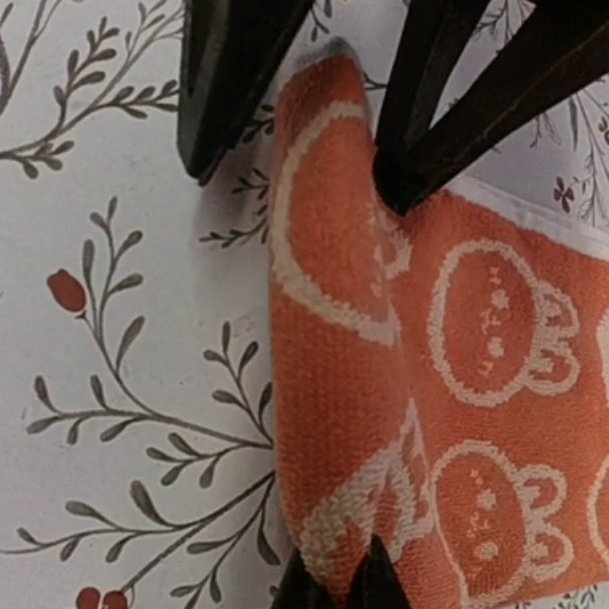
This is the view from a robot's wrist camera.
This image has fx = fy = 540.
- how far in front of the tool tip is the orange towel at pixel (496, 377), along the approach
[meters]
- Close to 0.067 m.
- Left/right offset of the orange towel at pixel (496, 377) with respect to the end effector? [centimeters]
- Something like 4.8 cm right.
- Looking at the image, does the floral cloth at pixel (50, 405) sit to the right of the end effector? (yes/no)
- no
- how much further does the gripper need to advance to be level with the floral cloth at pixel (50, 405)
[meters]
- Estimated 0.023 m.
